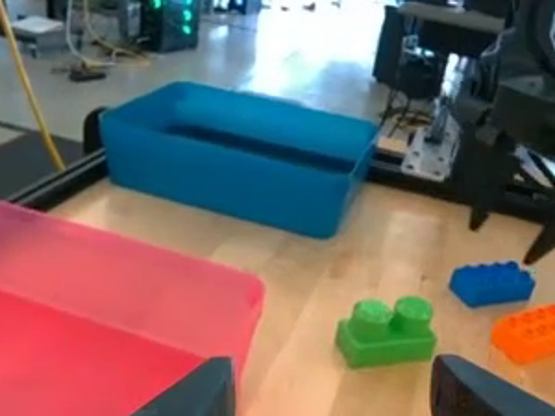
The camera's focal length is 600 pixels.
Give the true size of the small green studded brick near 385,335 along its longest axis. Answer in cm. 6.5 cm
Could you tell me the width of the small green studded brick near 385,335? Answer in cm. 4.2 cm
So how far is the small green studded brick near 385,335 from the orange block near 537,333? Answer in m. 0.122 m
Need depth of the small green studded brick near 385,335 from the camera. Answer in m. 0.411 m
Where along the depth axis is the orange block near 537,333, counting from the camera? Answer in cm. 44.1 cm
